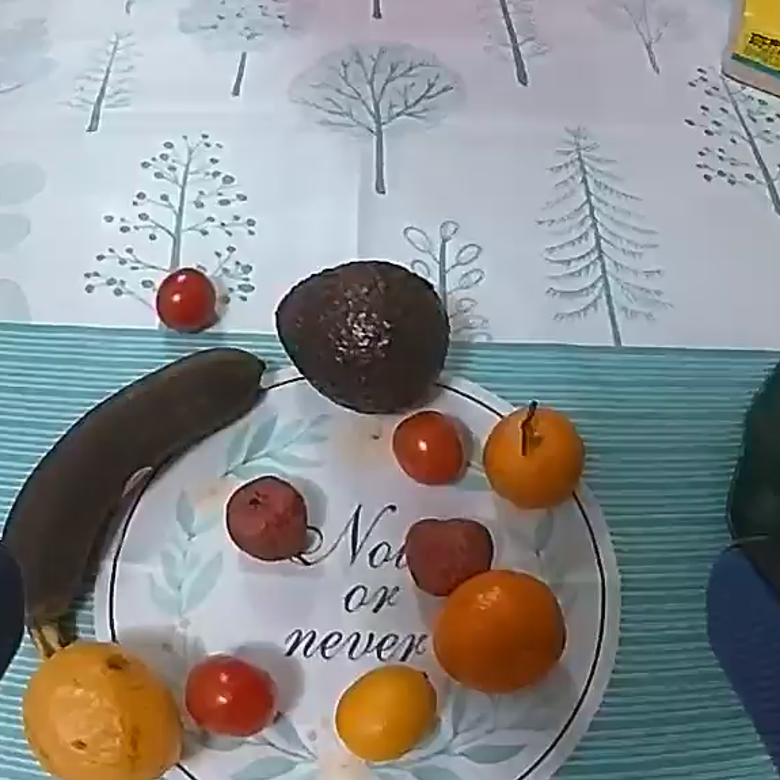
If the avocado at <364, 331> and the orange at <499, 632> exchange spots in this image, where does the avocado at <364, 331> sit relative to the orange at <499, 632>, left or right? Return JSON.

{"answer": "right"}

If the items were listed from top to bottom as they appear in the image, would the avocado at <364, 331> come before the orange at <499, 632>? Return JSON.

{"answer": "yes"}

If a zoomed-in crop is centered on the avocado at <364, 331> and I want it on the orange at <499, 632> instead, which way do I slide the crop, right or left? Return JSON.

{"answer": "right"}

